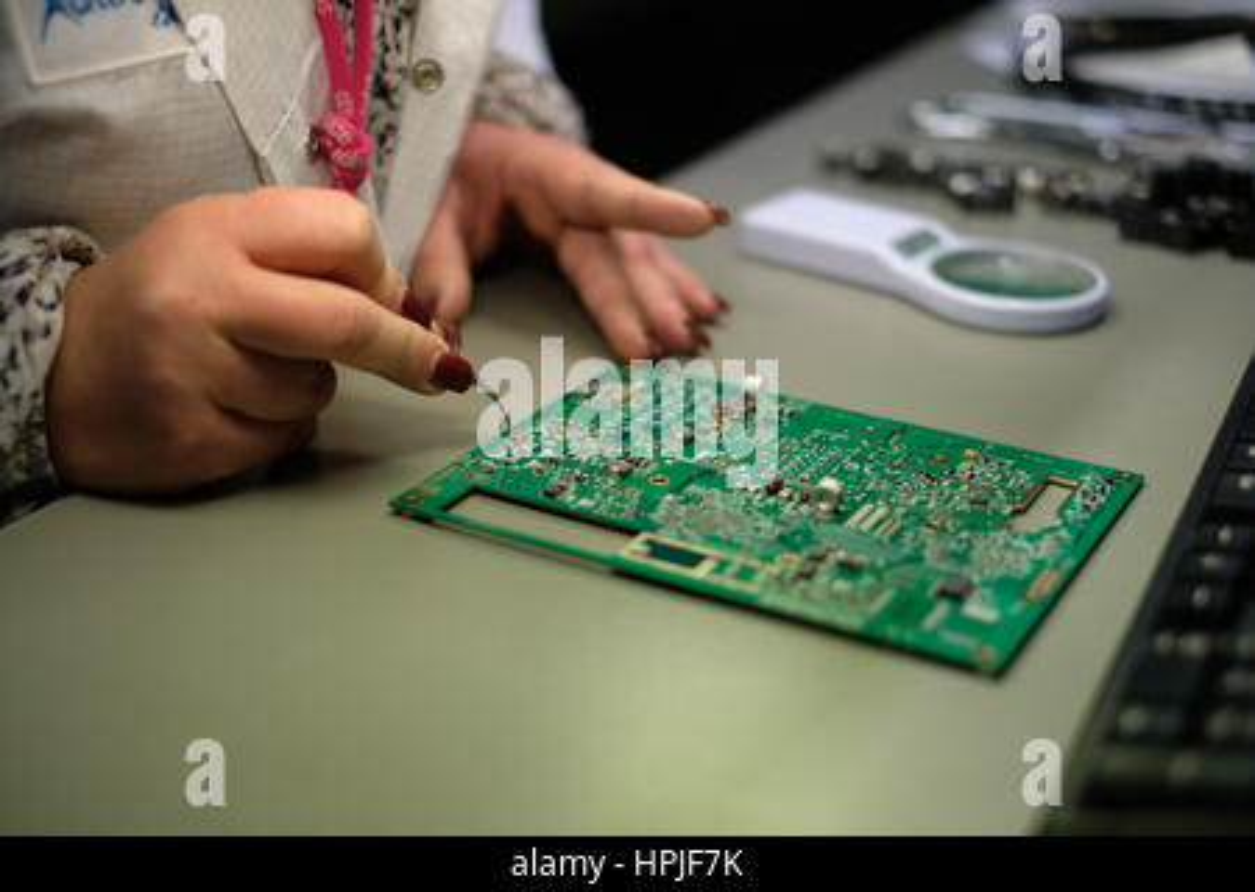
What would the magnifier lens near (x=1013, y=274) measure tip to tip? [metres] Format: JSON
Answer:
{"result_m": 0.05}
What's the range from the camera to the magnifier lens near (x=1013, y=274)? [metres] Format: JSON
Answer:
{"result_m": 0.64}
